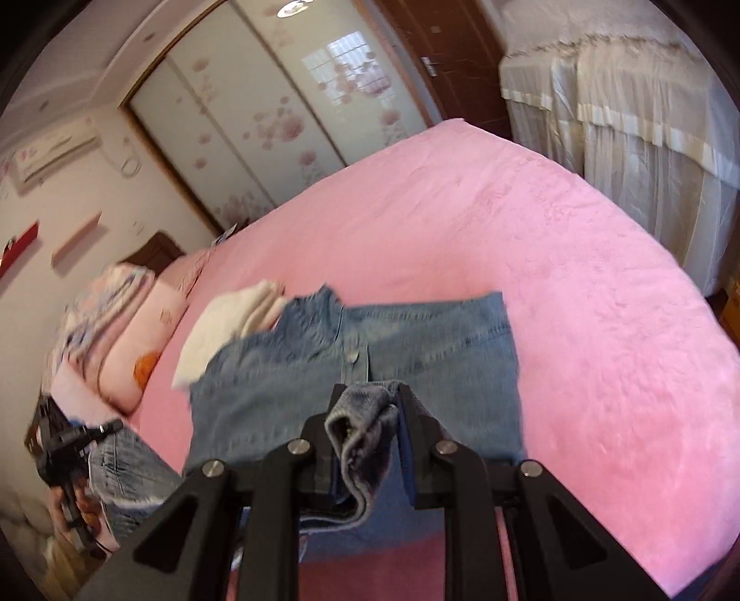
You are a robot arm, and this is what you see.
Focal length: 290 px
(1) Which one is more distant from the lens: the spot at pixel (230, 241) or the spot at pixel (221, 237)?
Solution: The spot at pixel (221, 237) is the more distant one.
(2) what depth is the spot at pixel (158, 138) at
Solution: It's 1.62 meters away.
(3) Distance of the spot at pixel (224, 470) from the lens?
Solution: Approximately 0.06 meters.
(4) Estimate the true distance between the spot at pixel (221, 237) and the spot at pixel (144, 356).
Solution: roughly 1.47 meters
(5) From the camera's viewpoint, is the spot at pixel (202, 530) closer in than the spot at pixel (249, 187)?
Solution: yep
